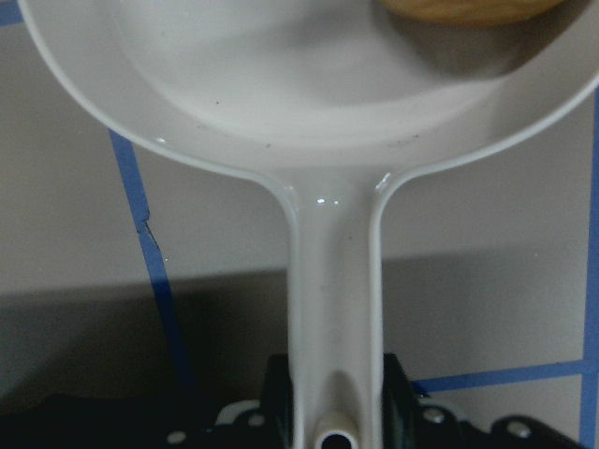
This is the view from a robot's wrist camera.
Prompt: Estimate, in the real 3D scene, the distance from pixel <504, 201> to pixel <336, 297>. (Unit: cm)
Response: Somewhere around 13.4 centimetres.

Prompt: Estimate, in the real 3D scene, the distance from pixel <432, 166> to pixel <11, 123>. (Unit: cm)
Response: Somewhere around 20.3 centimetres.

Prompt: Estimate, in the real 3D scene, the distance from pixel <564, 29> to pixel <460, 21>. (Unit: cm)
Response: Somewhere around 3.9 centimetres.

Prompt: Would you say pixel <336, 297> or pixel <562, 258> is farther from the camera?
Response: pixel <562, 258>

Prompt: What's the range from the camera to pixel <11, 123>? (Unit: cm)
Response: 21.5 centimetres or so.

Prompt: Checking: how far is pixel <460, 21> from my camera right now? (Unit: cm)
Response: The camera is 17.8 centimetres from pixel <460, 21>.

